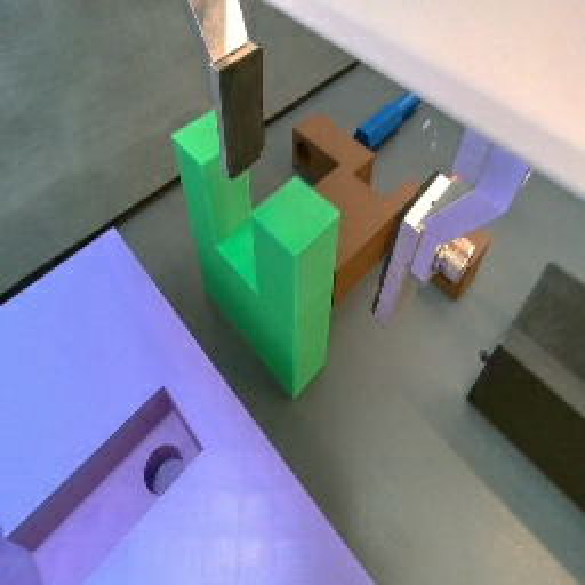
the spot at (133, 531) depth (from camera) (mm): 144
the spot at (508, 487) camera range (mm): 202
camera-nearest of the spot at (492, 250) and the spot at (403, 515): spot at (403, 515)
the spot at (348, 487) vs the spot at (181, 103) farther: spot at (181, 103)
depth to the spot at (435, 389) (mm): 232
the spot at (133, 531) ↔ the spot at (508, 487) distance (mm): 198
